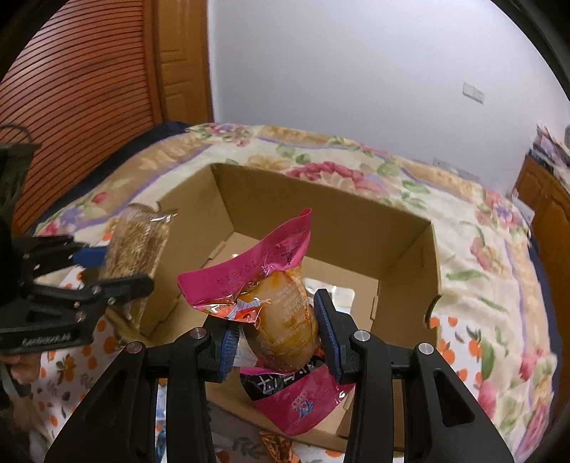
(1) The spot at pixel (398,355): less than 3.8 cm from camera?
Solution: No.
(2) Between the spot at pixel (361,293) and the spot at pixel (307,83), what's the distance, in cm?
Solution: 149.3 cm.
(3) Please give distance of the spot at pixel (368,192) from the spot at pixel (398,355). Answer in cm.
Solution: 53.0 cm.
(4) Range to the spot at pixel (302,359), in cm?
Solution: 9.2 cm.
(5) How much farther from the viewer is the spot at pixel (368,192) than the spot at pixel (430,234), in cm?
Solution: 33.4 cm.
